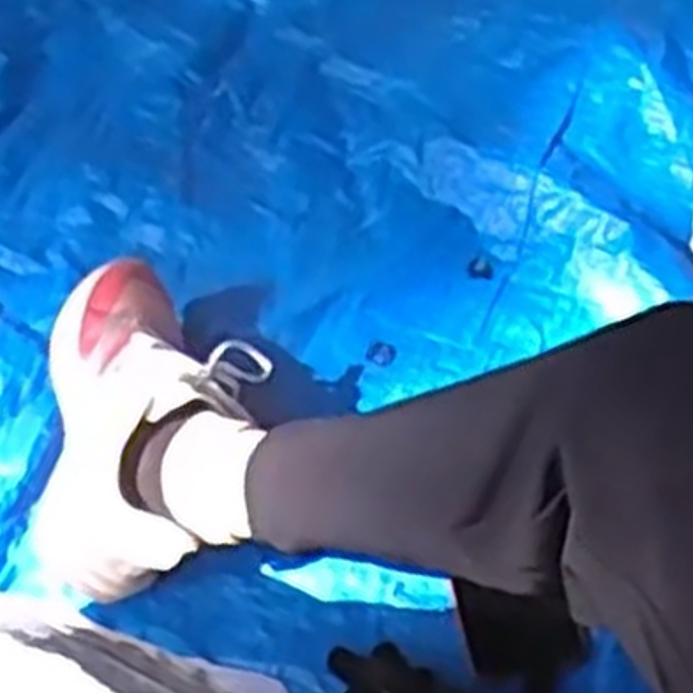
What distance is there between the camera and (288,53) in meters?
1.151

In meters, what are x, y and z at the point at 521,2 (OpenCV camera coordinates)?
(0.152, -0.298, 1.158)

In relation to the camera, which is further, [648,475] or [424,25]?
[424,25]

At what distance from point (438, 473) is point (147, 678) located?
0.197 metres

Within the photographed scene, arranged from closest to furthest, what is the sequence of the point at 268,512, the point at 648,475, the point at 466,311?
the point at 648,475 → the point at 268,512 → the point at 466,311

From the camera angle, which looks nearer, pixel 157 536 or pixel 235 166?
pixel 157 536

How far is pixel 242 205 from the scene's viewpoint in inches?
42.28

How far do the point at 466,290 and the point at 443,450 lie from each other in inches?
14.75

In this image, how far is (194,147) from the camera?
1.108m

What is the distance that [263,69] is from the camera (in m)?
1.142

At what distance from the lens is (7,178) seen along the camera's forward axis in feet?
3.590

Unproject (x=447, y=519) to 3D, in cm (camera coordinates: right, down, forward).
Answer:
(5.0, 8.7, 65.7)

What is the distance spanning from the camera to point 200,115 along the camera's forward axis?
112.4cm

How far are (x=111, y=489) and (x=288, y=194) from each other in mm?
343

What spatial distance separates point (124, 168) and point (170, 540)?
1.272 ft

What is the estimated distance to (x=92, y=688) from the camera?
0.459 m

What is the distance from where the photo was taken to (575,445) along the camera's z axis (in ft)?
1.927

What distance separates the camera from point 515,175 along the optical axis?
1048mm

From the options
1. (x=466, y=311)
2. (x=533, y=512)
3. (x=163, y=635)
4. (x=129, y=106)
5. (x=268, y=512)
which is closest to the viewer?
(x=533, y=512)

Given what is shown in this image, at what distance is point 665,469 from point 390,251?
1.742 feet

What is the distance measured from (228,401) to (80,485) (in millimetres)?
108

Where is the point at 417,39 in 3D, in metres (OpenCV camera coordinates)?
(0.062, -0.267, 1.167)
